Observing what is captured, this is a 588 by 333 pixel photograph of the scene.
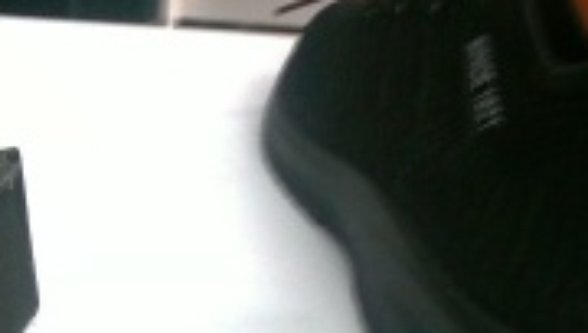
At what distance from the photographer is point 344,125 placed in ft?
0.879

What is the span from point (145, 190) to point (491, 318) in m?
0.146

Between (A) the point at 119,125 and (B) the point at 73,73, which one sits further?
(B) the point at 73,73

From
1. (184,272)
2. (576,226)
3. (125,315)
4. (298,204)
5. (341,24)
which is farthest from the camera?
(341,24)

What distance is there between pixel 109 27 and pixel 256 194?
0.682 ft

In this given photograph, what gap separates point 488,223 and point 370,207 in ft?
0.176

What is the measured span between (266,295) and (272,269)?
0.014 metres

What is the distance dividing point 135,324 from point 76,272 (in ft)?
0.100

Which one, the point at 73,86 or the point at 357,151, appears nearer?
the point at 357,151

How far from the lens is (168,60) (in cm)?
39.7

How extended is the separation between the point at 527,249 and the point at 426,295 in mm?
32

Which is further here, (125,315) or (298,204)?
(298,204)

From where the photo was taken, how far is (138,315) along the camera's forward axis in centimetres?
20.7

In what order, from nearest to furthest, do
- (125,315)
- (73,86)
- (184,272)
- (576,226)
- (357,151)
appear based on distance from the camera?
(576,226) → (125,315) → (184,272) → (357,151) → (73,86)

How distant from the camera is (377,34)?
0.274 m

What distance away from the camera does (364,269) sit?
23.0cm

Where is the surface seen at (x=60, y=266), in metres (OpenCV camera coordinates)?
(-0.072, 0.031, 0.222)

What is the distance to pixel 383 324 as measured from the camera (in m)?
0.210

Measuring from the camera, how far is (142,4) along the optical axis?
1749mm

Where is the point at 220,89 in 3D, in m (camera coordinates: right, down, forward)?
(-0.038, -0.040, 0.369)

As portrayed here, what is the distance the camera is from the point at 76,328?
0.198m

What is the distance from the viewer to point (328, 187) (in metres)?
0.262

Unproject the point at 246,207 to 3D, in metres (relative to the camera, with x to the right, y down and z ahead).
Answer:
(-0.018, 0.015, 0.269)
